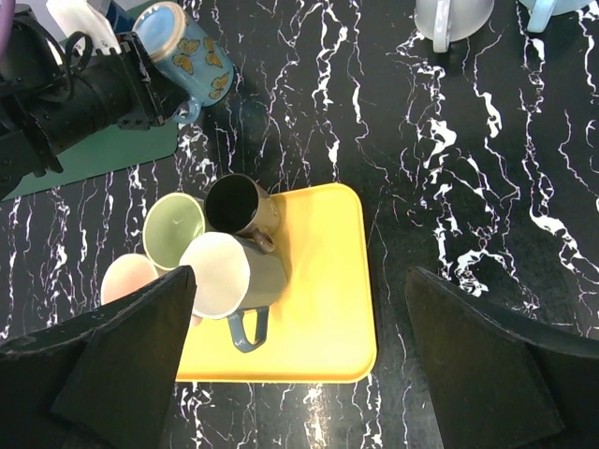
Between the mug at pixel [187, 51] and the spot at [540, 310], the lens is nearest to the spot at [540, 310].
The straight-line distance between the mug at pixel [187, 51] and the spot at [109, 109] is 13.4 cm.
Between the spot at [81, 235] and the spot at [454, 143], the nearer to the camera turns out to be the spot at [454, 143].
